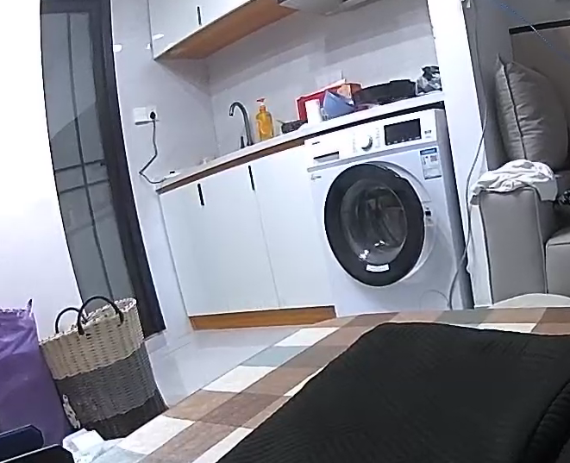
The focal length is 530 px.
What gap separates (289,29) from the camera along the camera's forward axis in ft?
9.840

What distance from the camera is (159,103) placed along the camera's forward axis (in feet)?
10.419

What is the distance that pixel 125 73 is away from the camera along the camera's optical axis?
9.887ft

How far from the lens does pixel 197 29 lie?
2912 mm

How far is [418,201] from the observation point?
6.323 feet

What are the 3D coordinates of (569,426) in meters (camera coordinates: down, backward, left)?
(0.104, -0.243, -0.155)

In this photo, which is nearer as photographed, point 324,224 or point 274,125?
point 324,224

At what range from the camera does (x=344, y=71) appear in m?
2.771

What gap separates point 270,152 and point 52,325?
4.065 feet

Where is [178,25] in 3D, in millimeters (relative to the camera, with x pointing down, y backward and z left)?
(-1267, -3017, 722)

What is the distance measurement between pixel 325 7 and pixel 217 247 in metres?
1.408

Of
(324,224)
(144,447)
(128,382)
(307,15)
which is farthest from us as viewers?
(307,15)

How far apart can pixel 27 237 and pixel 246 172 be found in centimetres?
113.2

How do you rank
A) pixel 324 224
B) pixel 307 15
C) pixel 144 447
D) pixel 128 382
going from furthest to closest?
pixel 307 15 → pixel 324 224 → pixel 128 382 → pixel 144 447

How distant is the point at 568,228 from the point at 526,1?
1.257 metres

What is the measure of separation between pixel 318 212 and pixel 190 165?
134.5 centimetres

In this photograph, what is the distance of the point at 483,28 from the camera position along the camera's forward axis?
6.338 ft

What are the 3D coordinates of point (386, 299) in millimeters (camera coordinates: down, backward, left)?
(281, -2123, -420)

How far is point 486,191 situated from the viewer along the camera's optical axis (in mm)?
1586

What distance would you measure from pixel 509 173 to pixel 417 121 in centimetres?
46.9

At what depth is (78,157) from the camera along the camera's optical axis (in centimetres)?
280.6

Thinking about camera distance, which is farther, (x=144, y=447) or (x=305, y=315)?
(x=305, y=315)

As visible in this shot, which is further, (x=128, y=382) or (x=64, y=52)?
(x=64, y=52)
